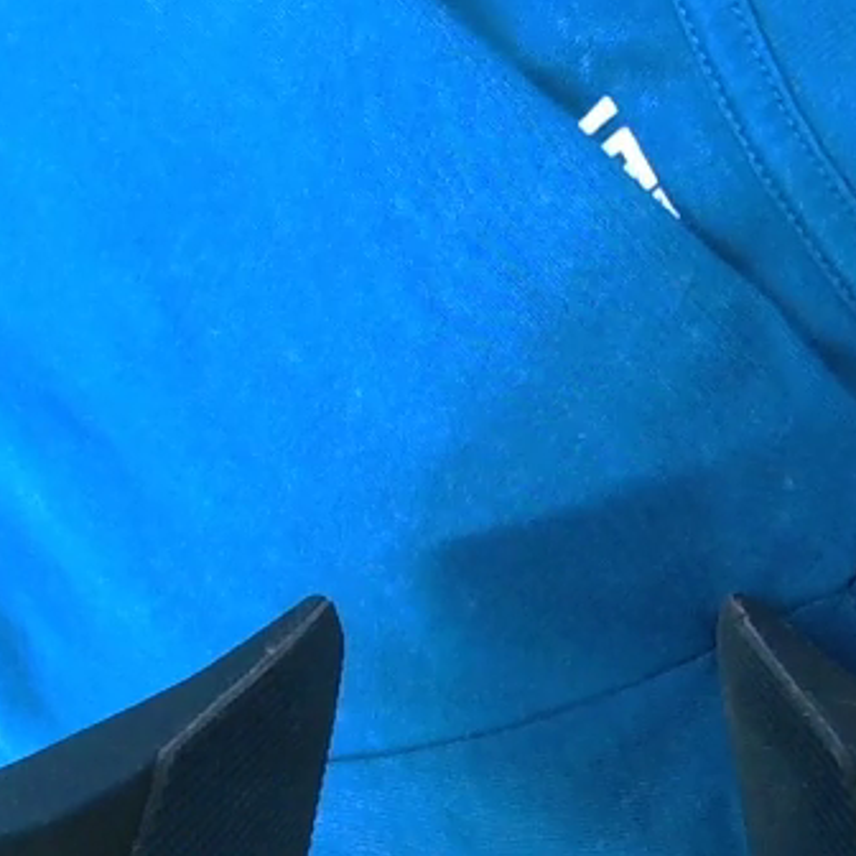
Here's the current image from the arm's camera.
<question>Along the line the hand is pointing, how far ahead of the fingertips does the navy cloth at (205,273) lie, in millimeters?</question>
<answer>Close to 60 millimeters.</answer>
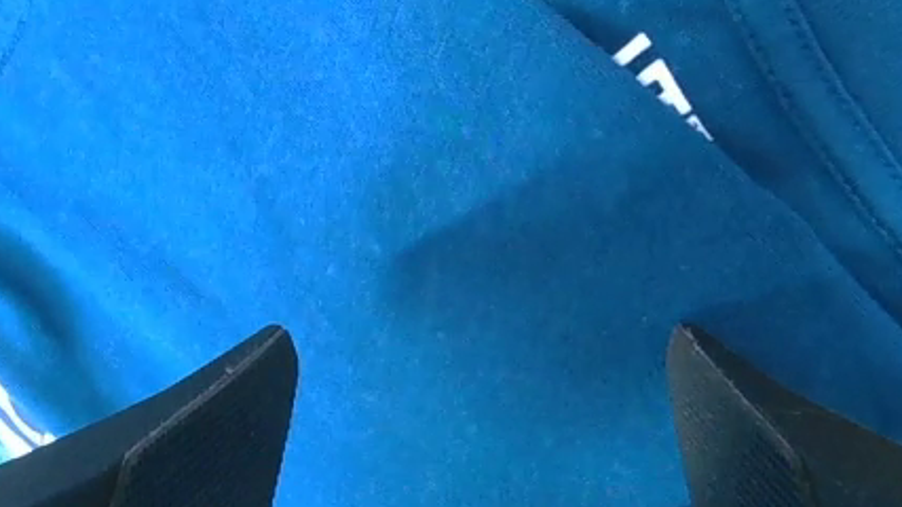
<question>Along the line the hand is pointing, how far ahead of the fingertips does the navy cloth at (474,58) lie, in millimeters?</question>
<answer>Close to 34 millimeters.</answer>
